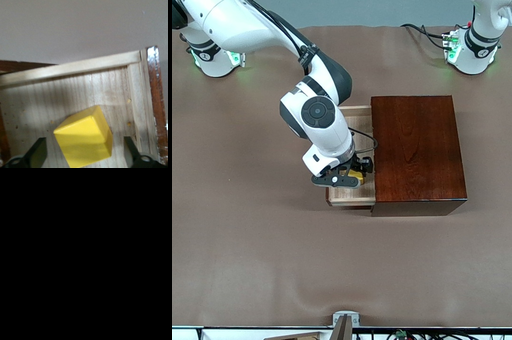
The gap from the gripper tips to the small bright yellow cube at <84, 141> is around 0.023 metres.
